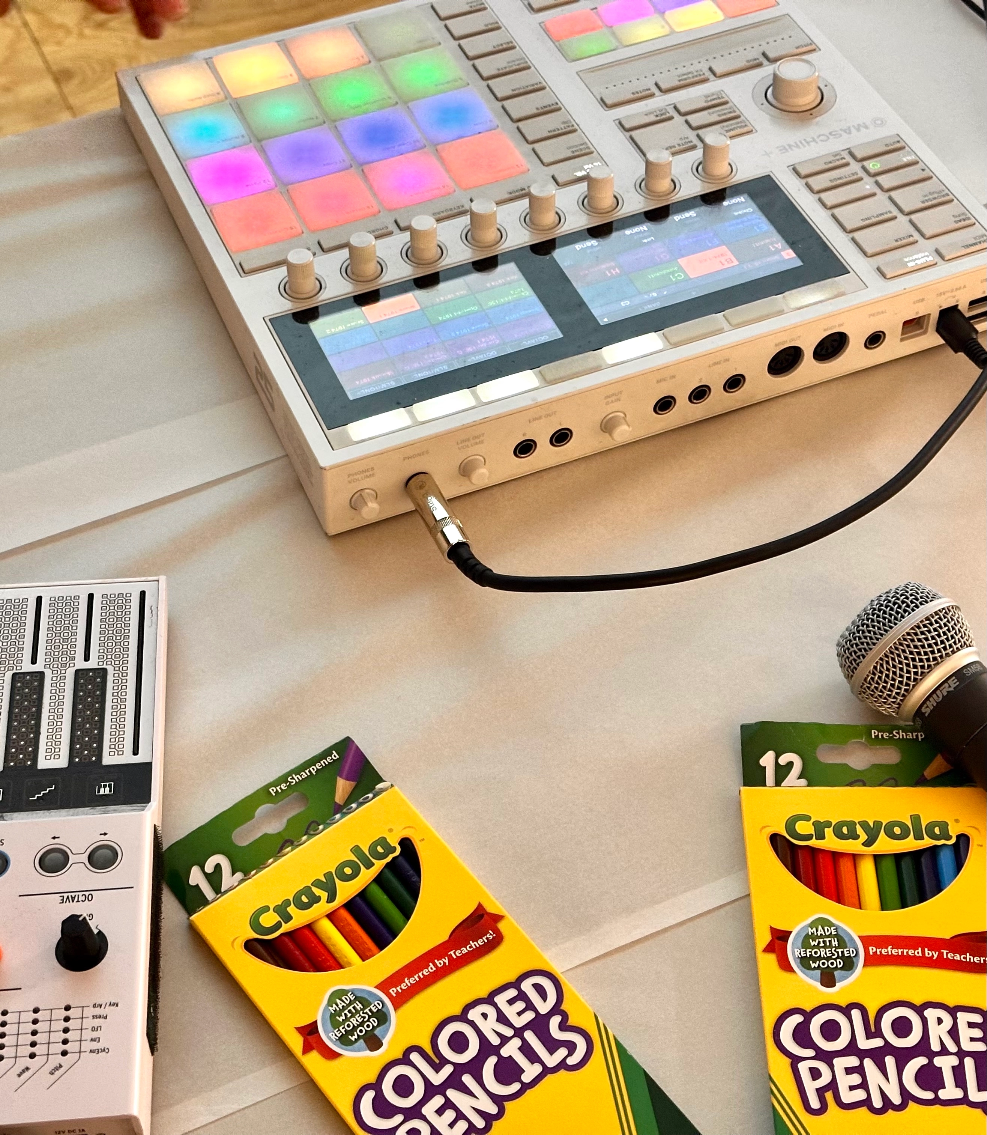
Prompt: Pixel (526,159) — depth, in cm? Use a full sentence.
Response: From the lens, pixel (526,159) is about 90.0 cm away.

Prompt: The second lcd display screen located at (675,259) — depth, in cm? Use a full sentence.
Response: From the lens, the second lcd display screen located at (675,259) is about 86.7 cm away.

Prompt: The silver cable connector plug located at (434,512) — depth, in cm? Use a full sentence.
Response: From the lens, the silver cable connector plug located at (434,512) is about 81.8 cm away.

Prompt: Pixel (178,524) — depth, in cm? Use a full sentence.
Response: From the lens, pixel (178,524) is about 84.4 cm away.

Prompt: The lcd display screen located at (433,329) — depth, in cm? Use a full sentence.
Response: From the lens, the lcd display screen located at (433,329) is about 84.2 cm away.

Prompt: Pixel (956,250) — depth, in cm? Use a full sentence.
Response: From the lens, pixel (956,250) is about 86.8 cm away.

